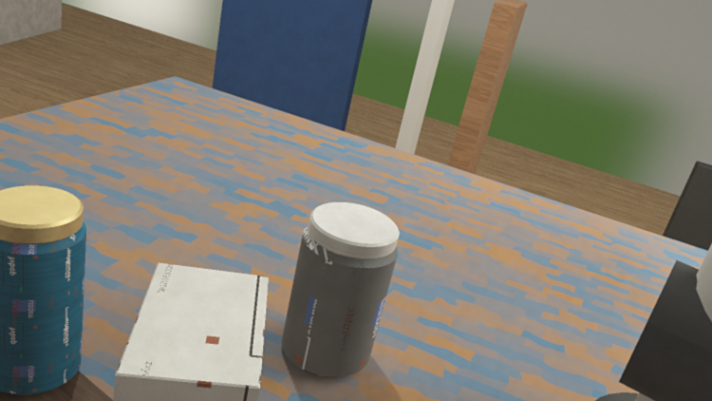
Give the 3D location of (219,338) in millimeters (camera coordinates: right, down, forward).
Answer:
(-67, 68, 317)

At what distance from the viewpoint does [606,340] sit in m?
0.721

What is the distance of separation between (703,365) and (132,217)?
0.604 metres

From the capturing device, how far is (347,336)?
0.546m

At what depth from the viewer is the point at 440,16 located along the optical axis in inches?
81.57

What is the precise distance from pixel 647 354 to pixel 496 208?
0.567m

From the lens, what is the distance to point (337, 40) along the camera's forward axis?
2.426 m

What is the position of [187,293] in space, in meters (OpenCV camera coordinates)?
(-0.090, 0.050, 0.346)

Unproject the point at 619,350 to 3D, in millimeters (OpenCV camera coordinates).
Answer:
(298, 169, 708)

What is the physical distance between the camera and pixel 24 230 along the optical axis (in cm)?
42.2

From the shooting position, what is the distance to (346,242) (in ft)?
1.677

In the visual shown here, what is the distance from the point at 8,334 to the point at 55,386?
2.36 inches

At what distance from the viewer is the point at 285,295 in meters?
0.671

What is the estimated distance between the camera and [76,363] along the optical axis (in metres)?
0.500

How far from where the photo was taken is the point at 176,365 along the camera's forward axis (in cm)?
29.4
